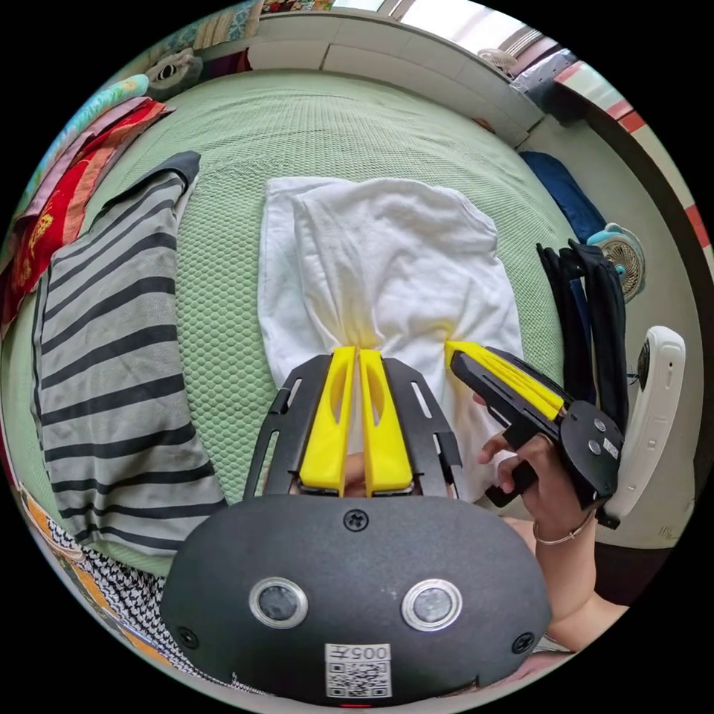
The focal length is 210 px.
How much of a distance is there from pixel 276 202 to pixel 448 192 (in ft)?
0.610

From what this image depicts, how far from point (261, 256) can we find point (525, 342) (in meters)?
0.341

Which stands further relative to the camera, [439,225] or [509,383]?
[439,225]

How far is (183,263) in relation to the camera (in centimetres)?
13.4

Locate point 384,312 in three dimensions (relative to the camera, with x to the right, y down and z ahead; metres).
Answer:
(0.023, -0.043, 0.175)

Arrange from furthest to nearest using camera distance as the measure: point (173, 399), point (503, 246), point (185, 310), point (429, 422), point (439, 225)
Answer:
1. point (503, 246)
2. point (439, 225)
3. point (185, 310)
4. point (173, 399)
5. point (429, 422)

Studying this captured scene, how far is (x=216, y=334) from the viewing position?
13.9 centimetres

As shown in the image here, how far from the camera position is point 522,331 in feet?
0.809

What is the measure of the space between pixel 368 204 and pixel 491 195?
0.367m

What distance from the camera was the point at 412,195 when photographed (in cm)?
16.7

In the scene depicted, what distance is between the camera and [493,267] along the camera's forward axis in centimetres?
22.8

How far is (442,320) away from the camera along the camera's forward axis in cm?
18.7

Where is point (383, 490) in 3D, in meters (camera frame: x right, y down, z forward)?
(0.008, 0.043, 0.062)

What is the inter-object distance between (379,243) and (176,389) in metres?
0.197

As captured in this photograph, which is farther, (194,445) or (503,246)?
(503,246)

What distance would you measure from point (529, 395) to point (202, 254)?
282mm

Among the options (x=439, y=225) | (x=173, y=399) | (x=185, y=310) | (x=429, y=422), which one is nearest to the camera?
(x=429, y=422)

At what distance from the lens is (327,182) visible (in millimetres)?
175

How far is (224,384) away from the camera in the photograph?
140 mm

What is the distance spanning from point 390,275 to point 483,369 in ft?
0.360

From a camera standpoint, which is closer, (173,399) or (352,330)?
(173,399)

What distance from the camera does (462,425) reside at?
0.190 meters

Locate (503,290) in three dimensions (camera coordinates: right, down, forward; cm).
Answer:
(18.9, -9.3, 22.5)
